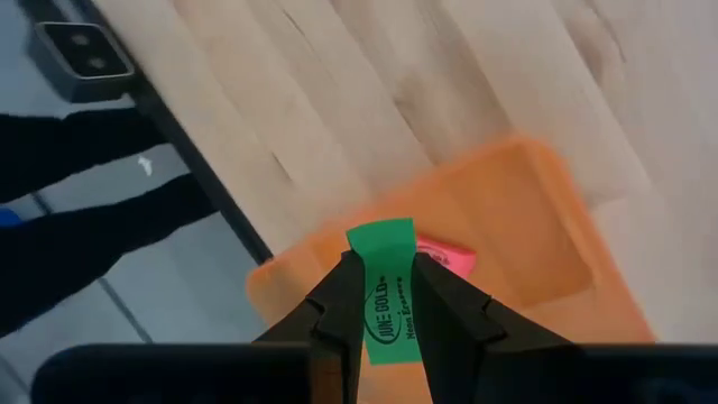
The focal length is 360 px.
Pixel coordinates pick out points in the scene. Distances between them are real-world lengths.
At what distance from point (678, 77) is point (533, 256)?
108 mm

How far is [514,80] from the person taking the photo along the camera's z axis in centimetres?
18.6

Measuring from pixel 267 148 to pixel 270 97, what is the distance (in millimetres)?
35

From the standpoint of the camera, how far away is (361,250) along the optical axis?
0.329 feet

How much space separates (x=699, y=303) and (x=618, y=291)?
0.120 feet

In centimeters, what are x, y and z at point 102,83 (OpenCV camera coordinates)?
(-17.3, -8.2, 24.6)

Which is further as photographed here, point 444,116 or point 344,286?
point 444,116

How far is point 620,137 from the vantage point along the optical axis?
0.18m

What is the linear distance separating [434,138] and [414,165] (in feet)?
0.07

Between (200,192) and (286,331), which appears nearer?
(286,331)

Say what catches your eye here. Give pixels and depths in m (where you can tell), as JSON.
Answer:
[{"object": "green eraser", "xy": [386, 285], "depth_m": 0.099}, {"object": "pink eraser", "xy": [445, 257]}]

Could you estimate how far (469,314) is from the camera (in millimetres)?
69

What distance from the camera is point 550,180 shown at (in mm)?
195

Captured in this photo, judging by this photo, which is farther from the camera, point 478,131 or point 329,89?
point 329,89

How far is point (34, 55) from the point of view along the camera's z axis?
231 millimetres

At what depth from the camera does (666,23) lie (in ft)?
0.52

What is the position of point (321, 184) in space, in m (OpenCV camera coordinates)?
(-0.023, -0.013, 0.246)

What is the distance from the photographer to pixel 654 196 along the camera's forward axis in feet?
0.60
